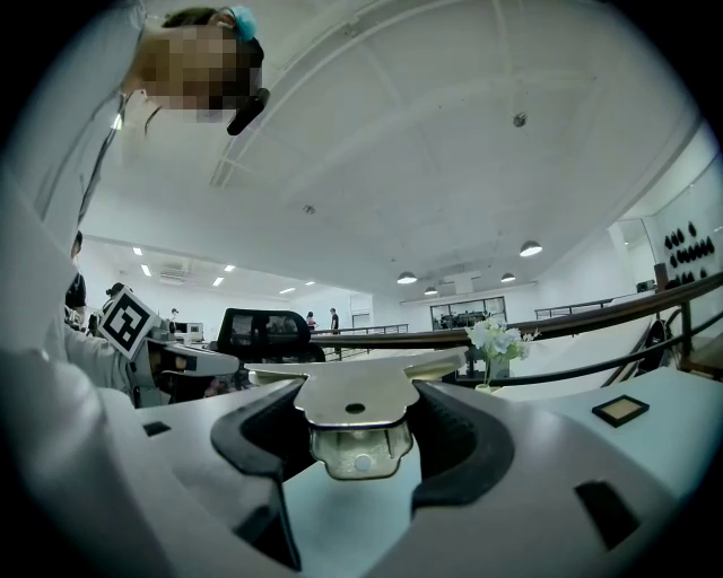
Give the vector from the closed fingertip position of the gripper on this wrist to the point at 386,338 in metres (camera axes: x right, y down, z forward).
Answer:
(0.129, 0.155, 0.706)

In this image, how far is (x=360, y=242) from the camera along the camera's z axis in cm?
421.5

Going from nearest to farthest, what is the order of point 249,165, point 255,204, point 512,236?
1. point 249,165
2. point 255,204
3. point 512,236

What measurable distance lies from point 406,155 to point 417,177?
50.1 cm

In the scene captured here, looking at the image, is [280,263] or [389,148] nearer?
[389,148]

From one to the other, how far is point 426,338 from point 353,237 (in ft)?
12.195

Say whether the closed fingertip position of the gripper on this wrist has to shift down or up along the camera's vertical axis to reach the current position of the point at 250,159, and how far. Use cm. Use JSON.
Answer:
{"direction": "up", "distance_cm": 203.3}

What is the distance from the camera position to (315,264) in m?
3.584

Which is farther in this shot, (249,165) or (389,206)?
(389,206)

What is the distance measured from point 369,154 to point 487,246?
4.210 metres

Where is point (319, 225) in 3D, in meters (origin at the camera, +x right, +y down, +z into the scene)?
(-0.929, -1.532, 3.483)

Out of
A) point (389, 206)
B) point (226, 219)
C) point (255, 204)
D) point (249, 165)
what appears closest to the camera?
point (249, 165)

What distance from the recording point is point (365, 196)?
9.515ft

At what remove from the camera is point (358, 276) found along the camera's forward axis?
4668 millimetres

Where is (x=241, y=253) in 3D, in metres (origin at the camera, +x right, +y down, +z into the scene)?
(-1.971, -0.691, 2.402)

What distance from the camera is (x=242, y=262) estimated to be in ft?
7.933

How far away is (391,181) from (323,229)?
1771 millimetres

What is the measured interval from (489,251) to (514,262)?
117.7 centimetres

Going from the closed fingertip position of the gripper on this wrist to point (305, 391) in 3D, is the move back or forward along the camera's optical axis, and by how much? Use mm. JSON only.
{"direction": "back", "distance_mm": 20}

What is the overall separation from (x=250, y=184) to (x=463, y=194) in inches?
153.20

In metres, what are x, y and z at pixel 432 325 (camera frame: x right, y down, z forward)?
(2.713, 1.165, 6.259)

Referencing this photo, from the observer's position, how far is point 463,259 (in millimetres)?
5019

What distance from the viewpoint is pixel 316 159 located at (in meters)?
2.099

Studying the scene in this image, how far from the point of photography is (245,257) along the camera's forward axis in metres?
2.460

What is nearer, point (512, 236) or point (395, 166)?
point (395, 166)

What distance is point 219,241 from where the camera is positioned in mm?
2114

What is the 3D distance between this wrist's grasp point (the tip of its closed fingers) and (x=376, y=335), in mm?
774
